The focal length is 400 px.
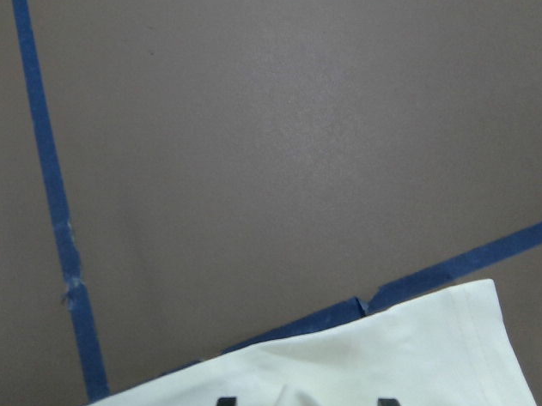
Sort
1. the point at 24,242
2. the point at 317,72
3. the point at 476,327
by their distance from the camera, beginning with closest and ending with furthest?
the point at 476,327 → the point at 24,242 → the point at 317,72

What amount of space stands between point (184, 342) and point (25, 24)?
23.6cm

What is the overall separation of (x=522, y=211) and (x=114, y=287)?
8.21 inches

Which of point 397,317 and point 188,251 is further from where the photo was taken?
point 188,251

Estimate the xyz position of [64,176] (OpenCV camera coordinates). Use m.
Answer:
(-0.115, -0.015, 0.222)

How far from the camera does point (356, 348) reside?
0.178m

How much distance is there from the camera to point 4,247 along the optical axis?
208mm

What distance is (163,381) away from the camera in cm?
17.3

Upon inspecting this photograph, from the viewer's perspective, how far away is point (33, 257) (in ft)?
0.674

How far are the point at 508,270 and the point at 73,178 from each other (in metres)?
0.231

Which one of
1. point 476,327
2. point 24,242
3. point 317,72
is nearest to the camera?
point 476,327

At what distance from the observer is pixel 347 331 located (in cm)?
18.0

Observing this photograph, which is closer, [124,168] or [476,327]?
[476,327]

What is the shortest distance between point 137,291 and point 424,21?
0.232 metres

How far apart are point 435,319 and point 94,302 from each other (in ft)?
0.532

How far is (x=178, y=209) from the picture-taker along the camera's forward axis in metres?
0.211

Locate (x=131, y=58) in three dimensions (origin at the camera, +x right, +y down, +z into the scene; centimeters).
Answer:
(-8.7, -9.1, 24.9)

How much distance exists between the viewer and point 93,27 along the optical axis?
26.0 centimetres

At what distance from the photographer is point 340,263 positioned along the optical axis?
0.642ft

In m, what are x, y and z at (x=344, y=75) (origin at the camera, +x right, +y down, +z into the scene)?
(0.044, -0.076, 0.236)

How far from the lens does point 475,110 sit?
0.732 ft

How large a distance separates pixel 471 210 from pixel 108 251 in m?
0.187
